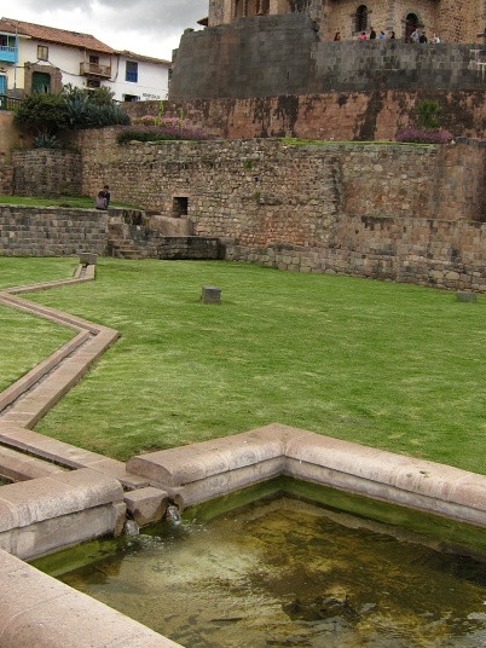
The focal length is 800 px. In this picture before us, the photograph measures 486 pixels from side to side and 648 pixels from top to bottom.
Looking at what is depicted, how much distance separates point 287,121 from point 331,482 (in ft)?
77.7

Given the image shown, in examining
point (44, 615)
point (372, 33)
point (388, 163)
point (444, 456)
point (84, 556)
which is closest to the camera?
point (44, 615)

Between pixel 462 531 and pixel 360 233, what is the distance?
16437 mm

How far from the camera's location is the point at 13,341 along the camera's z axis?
356 inches

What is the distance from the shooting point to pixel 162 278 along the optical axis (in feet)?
55.6

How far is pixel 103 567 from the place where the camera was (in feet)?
13.5

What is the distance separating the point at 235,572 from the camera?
4.05 m

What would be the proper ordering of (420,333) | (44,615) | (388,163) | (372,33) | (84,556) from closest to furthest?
(44,615)
(84,556)
(420,333)
(388,163)
(372,33)

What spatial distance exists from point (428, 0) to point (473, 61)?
1057 cm

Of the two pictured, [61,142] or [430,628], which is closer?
[430,628]

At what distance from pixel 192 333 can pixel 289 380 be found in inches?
103

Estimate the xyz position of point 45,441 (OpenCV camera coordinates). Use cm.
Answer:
(-129, 77, 541)

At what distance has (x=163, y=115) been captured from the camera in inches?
1248

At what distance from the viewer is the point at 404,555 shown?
14.1 ft

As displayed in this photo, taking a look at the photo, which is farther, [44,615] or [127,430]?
[127,430]

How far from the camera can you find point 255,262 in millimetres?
22292

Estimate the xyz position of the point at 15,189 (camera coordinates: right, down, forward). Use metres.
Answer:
(-8.68, -5.16, 30.86)

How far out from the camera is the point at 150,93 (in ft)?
195

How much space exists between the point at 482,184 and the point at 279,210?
5846 mm

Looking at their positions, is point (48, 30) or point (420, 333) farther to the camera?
point (48, 30)

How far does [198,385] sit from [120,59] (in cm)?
5393

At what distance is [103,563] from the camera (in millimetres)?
4140

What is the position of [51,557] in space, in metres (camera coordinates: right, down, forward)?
(-0.95, 1.16, 4.15)
